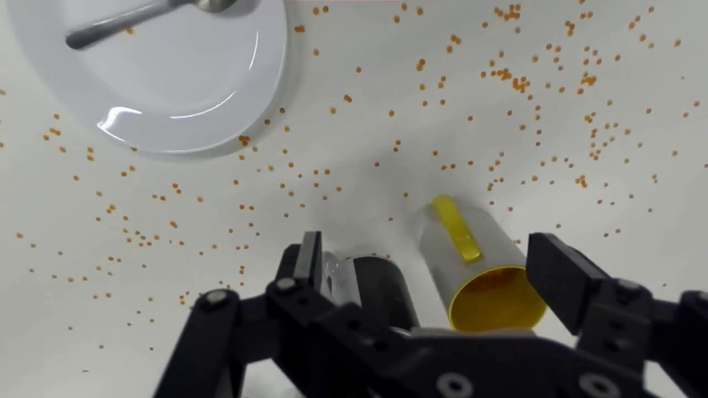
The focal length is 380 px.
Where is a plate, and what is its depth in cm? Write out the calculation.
Location: (182, 72)
Endpoints: (40, 77), (282, 77)
Apparent size = 282 − 40 = 242 px
Physical size ≈ 17.9 cm
Depth = focal length × physical size / apparent size = 380 × 17.9 / 242 = 28.1 cm
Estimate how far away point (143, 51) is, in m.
0.285
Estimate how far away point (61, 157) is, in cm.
32.2
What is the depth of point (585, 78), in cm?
31.9
